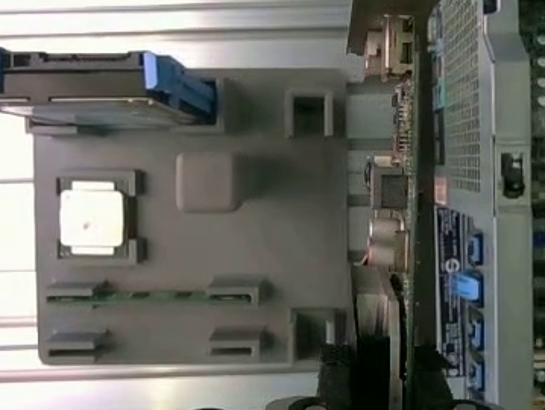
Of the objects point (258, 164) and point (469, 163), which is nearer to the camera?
point (469, 163)

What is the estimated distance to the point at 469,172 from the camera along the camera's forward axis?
300 millimetres

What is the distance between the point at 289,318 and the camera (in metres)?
0.41

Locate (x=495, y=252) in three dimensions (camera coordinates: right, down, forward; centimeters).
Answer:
(9.8, 2.1, 25.3)

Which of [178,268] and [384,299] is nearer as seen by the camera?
[384,299]

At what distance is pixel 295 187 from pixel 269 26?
116 millimetres

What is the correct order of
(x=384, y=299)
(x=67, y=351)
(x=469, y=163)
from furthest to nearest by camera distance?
(x=67, y=351) > (x=469, y=163) > (x=384, y=299)

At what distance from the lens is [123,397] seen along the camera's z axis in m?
0.45

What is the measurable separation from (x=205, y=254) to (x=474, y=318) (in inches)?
8.06

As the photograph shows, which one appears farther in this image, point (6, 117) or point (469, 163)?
point (6, 117)

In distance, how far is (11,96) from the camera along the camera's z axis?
28.5 cm

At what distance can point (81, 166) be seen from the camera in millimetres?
437

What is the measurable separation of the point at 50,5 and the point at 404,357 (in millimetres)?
401

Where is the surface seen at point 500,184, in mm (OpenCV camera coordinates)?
(99, -9, 251)

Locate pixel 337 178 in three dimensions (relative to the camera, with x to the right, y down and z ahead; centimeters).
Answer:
(4.7, -1.9, 42.3)

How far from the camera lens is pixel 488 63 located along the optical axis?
0.831ft

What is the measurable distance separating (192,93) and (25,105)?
3.30 inches

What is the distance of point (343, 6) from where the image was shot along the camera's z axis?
418mm

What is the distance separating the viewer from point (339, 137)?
420mm

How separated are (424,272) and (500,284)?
156 mm

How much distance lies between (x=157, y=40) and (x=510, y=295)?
0.997ft

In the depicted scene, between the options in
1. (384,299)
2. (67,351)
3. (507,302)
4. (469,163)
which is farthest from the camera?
(67,351)

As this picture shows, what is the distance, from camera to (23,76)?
283 mm
